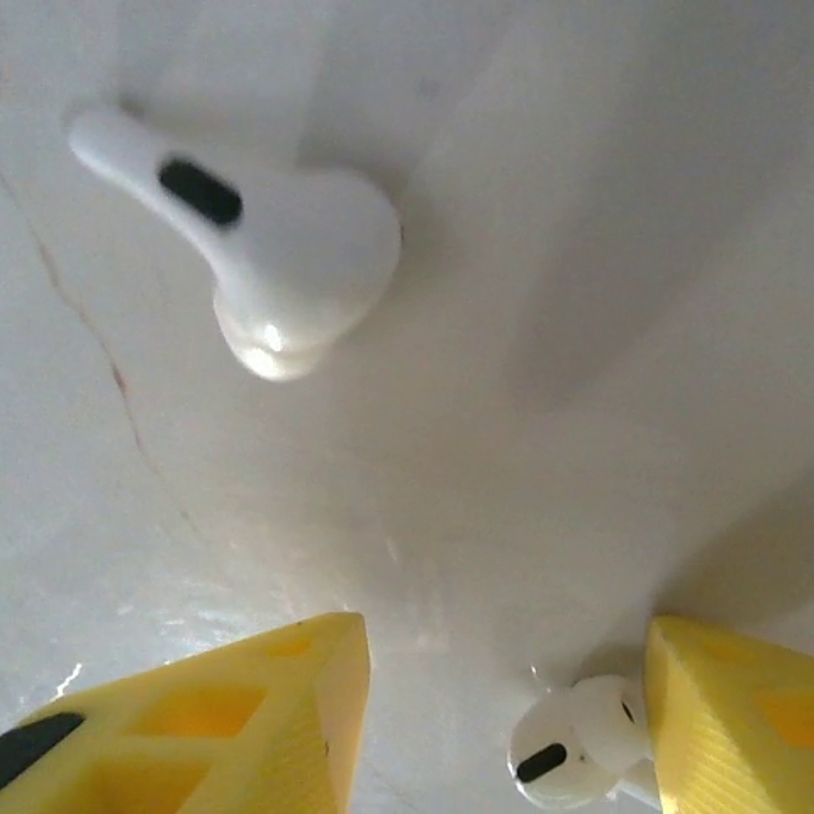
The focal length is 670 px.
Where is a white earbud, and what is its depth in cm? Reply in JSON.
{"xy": [577, 757], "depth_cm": 9.1}
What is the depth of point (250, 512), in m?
0.095
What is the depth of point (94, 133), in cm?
6.4
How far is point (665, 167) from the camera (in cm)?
5.8
